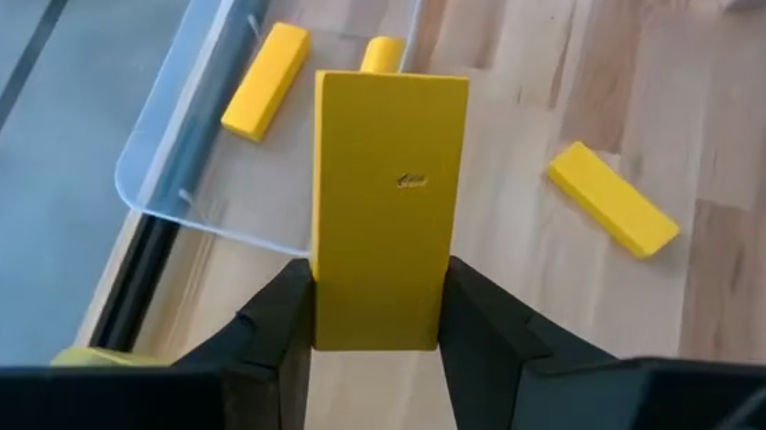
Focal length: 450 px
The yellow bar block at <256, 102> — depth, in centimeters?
31.7 cm from the camera.
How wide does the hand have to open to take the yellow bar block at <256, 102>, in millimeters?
I'd estimate 31 mm.
